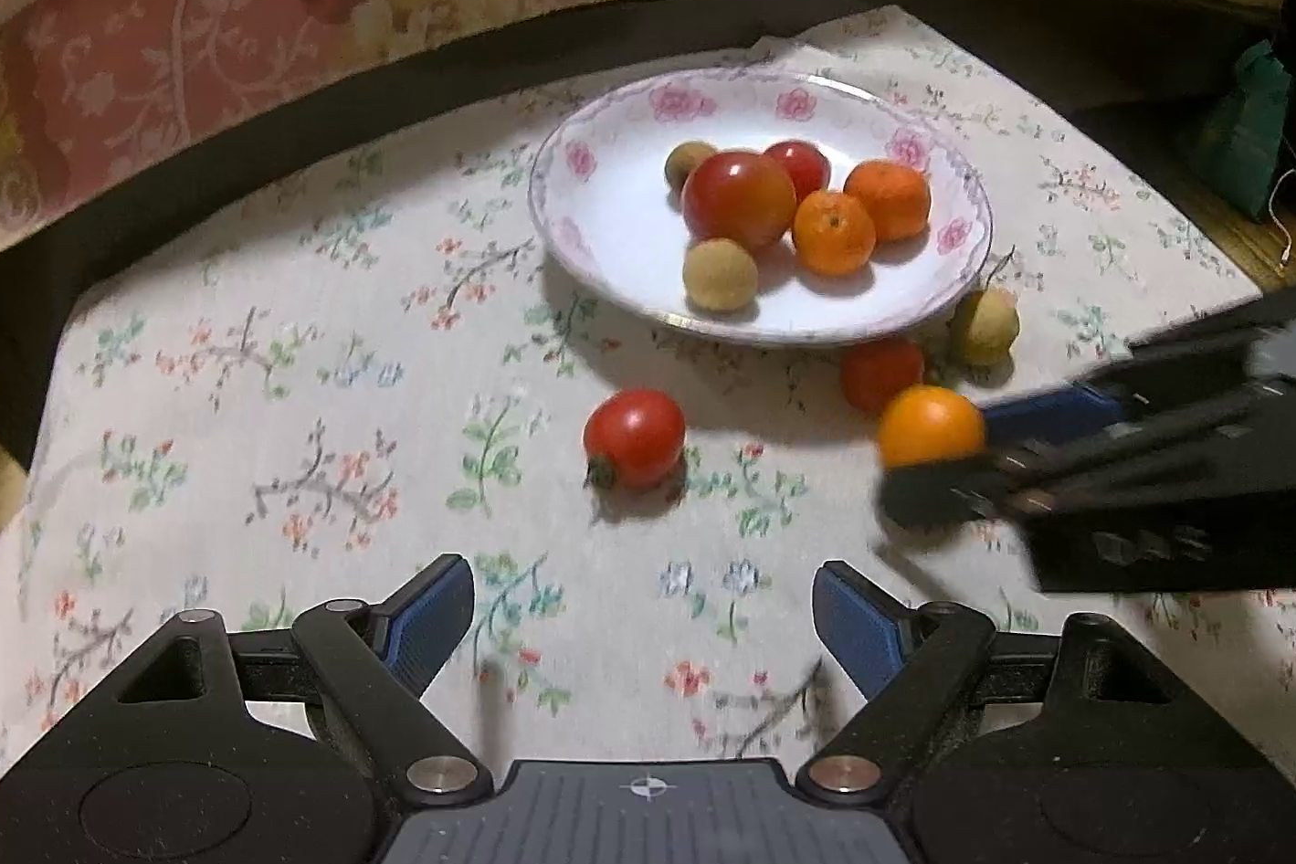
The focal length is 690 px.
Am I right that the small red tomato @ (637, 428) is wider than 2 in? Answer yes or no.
no
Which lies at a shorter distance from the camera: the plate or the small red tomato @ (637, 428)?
the small red tomato
